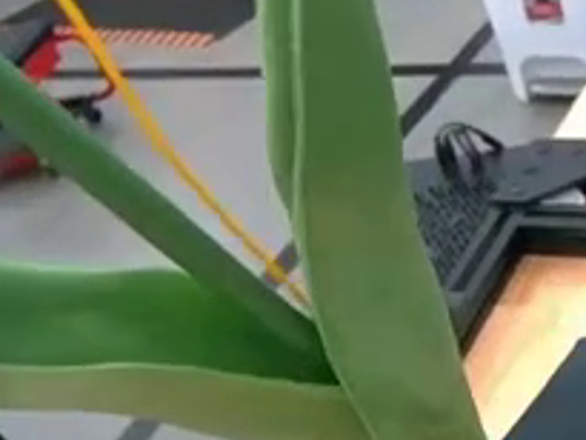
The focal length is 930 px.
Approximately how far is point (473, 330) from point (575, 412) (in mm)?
365

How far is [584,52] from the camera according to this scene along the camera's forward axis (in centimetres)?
217.2

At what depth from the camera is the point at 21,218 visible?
2813 mm

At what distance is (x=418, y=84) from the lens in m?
2.668

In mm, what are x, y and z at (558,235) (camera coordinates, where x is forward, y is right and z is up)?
(456, 133, -8)

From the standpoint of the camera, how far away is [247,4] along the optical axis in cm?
368.2

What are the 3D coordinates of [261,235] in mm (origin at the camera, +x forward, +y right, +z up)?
(2273, -62, -37)

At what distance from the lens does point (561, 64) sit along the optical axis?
223.5 cm

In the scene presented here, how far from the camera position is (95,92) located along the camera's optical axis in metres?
3.269

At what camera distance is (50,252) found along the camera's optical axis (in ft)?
8.528

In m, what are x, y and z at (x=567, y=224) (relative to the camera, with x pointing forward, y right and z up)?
(0.451, 0.136, -0.002)

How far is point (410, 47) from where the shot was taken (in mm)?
2878

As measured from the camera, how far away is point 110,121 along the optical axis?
10.332ft
